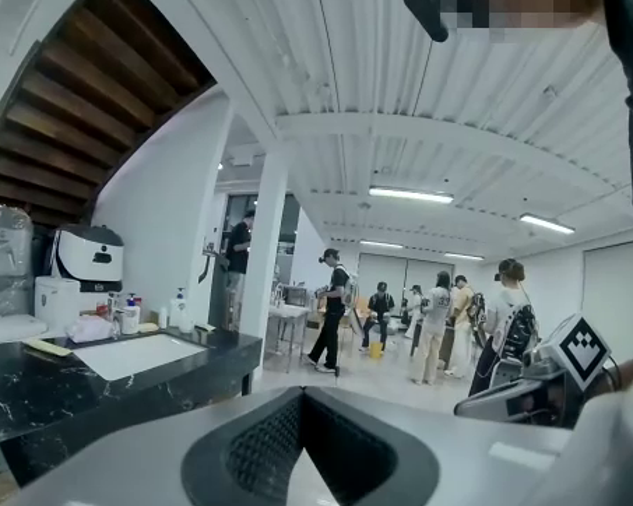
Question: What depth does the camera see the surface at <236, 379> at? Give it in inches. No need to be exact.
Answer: Around 30 in.

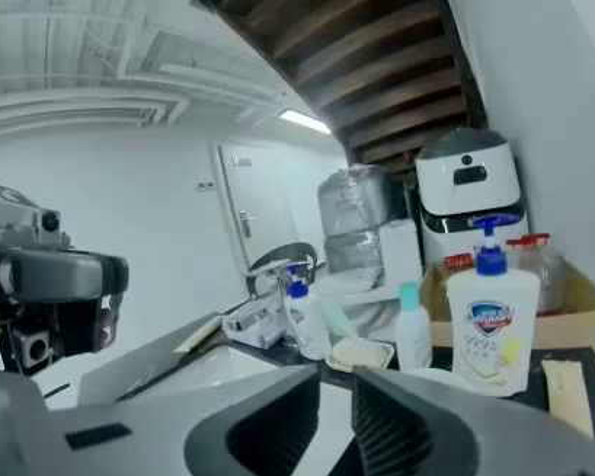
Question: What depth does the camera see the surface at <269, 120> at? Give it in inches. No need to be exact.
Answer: Around 129 in.

